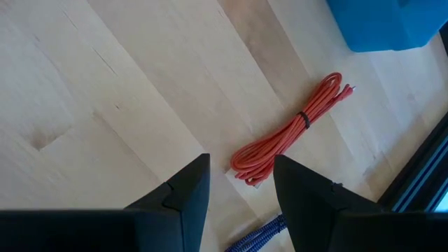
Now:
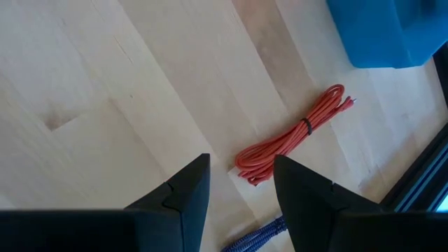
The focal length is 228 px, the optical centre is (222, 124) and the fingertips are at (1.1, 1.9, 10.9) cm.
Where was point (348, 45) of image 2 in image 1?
[344, 29]
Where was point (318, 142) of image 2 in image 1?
[318, 134]
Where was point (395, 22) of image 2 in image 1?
[393, 5]
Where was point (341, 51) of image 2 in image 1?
[337, 36]
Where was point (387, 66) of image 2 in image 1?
[387, 48]
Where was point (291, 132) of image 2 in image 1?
[288, 127]
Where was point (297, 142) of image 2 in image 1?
[294, 137]
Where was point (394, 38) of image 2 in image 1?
[392, 20]
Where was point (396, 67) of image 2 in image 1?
[396, 49]
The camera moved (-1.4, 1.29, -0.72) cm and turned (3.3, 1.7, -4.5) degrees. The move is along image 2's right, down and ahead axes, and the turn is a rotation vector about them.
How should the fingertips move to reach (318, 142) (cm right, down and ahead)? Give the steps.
Match in image 1: (318, 134)
Lens distortion: small
Without the rotation = (318, 134) rotated by (-3.3, -1.7, 4.5) degrees = (309, 154)
Parallax in y = 154 - 142 = 12 px
Pixels from centre = 154 - 124 = 30 px
Depth = (focal length · move down - pixels from centre · move ahead) / parallax = (228 · 1.29 - 30 · (-0.72)) / 12 = (294.12 - (-21.6)) / 12 = 315.72 / 12 = 26.3 cm
Right of the camera = (x - centre x) · depth / focal length = (318 - 222) · 26.3 / 228 = 11.1 cm
Down from the camera = (y - centre y) · depth / focal length = (142 - 124) · 26.3 / 228 = 2.1 cm
Offset = (right, down, depth) - fingertips = (11.1, 2.1, 26.3) - (1.1, 1.9, 10.9) = (10.0, 0.2, 15.4) cm
Between the fingers? no
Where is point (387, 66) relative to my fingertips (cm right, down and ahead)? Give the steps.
Match in image 1: (387, 48)
Lens distortion: small
Without the rotation = (387, 48) rotated by (-3.3, -1.7, 4.5) degrees = (379, 76)
Parallax in y = 76 - 66 = 10 px
Pixels from centre = 76 - 124 = -48 px
Depth = (focal length · move down - pixels from centre · move ahead) / parallax = (228 · 1.29 - (-48) · (-0.72)) / 10 = (294.12 - 34.56) / 10 = 259.56 / 10 = 26.0 cm
Right of the camera ≈ 19.1 cm
Down from the camera ≈ -6.8 cm
Offset = (right, down, depth) - fingertips = (19.1, -6.8, 26.0) - (1.1, 1.9, 10.9) = (18.0, -8.7, 15.1) cm
Between the fingers? no
